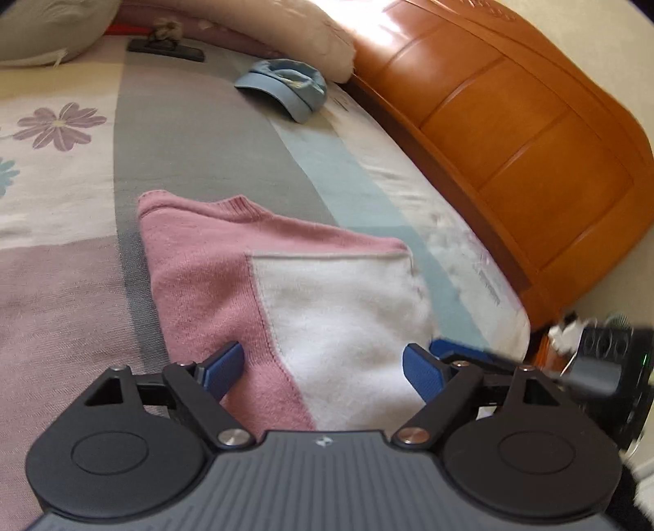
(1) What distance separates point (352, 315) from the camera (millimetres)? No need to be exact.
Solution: roughly 212 mm
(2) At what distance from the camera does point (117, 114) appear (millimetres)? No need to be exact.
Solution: roughly 252 mm
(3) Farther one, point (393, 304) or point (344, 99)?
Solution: point (344, 99)
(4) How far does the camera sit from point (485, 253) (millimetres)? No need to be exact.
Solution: roughly 648 mm
